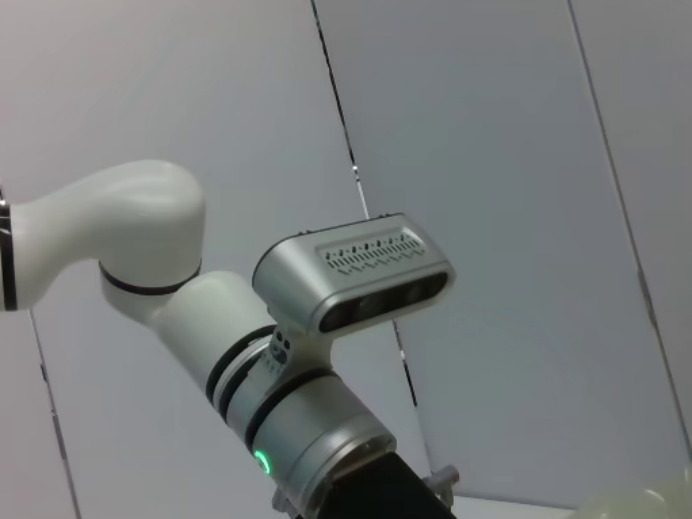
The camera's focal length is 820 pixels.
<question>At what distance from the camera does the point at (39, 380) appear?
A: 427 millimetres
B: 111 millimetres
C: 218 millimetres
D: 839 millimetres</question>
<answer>D</answer>
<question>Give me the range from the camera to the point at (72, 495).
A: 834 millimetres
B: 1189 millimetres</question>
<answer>A</answer>
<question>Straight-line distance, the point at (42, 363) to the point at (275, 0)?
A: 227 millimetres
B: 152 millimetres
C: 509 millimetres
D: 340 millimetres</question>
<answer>C</answer>
